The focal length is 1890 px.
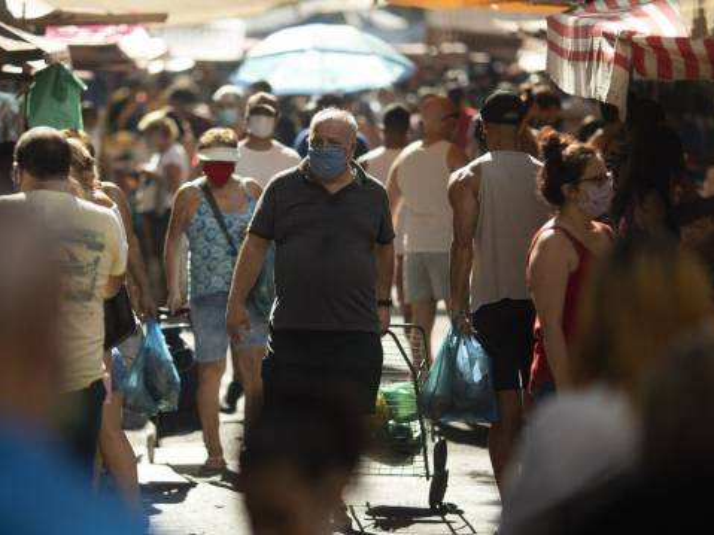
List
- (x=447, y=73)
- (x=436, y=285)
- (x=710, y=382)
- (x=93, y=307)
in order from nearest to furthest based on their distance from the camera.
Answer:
(x=710, y=382) < (x=93, y=307) < (x=436, y=285) < (x=447, y=73)

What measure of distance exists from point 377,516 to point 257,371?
54.7 inches

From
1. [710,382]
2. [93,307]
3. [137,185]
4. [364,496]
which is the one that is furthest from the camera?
[137,185]

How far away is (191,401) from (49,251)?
7.65 metres

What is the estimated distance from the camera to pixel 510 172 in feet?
28.6

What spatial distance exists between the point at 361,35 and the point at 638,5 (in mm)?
8799

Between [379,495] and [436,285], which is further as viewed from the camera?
[436,285]

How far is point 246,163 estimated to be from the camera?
1210cm

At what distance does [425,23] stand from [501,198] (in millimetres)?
23217

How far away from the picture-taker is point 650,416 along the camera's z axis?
10.9 ft

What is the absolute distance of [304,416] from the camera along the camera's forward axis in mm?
3618

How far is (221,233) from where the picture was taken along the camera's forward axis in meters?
10.2

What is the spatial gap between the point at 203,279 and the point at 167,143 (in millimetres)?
6658

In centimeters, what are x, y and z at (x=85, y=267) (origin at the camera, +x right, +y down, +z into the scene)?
(-98, 0, 684)

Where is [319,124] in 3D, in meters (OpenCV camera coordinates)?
(-0.16, -0.62, 8.19)

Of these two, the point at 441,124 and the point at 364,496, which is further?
the point at 441,124

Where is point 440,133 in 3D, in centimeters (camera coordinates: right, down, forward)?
(54, -87, 1229)

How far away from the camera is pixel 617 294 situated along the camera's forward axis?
165 inches

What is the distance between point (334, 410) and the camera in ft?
12.0

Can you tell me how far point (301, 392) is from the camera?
12.4 ft

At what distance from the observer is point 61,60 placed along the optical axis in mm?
10954

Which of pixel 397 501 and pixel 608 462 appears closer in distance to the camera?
pixel 608 462

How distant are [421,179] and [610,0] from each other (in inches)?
87.7
